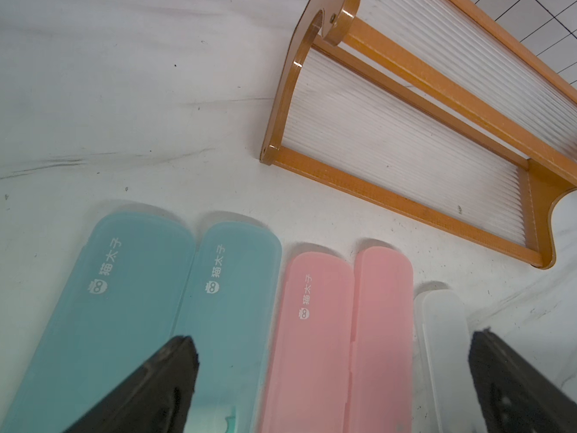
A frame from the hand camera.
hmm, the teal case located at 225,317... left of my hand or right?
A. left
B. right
A
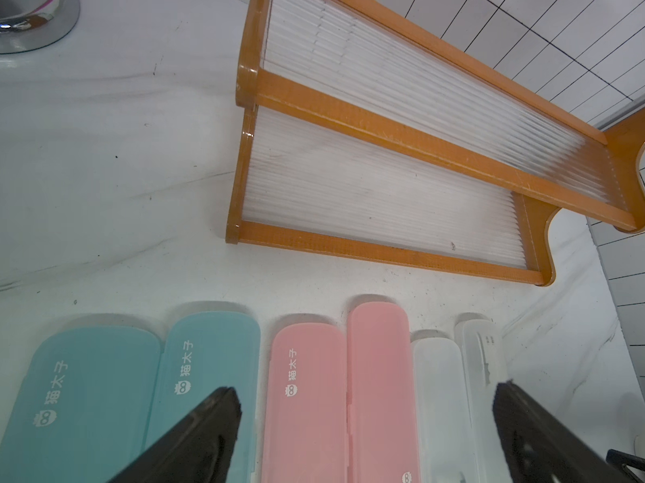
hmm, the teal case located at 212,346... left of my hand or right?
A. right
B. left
B
